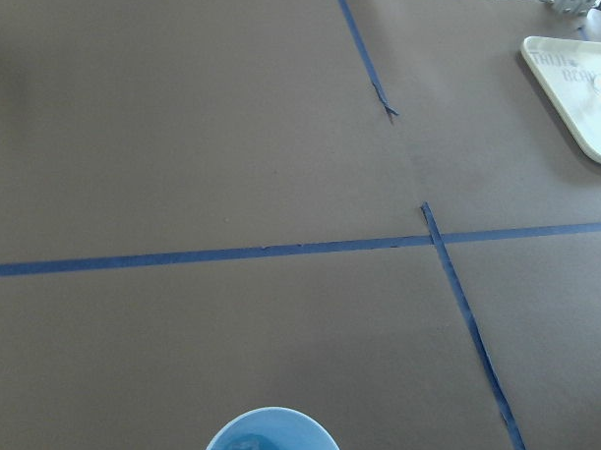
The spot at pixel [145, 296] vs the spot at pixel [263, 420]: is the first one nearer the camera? No.
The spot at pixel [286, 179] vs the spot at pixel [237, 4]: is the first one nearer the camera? Yes.
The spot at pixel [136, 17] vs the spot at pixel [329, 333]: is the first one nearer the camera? No.
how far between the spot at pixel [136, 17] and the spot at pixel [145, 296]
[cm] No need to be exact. 32
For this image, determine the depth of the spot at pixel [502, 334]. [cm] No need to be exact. 40
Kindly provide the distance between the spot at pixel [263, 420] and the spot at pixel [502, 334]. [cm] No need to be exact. 24
